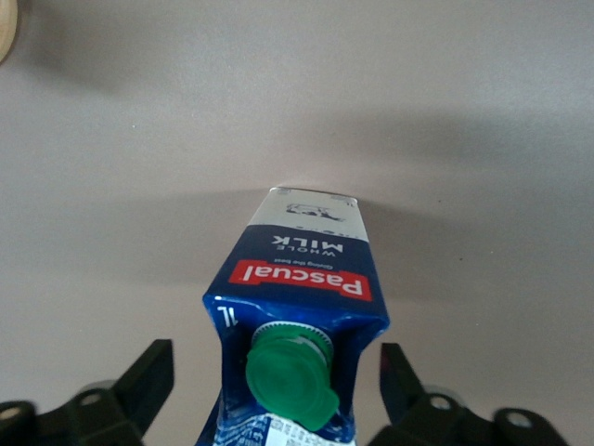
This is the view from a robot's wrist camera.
Find the true width of the green cap. [centimetres] Number only.
Answer:
2.9
What's the camera's distance to the green cap, in centimetres? Number only.
Answer:
12.1
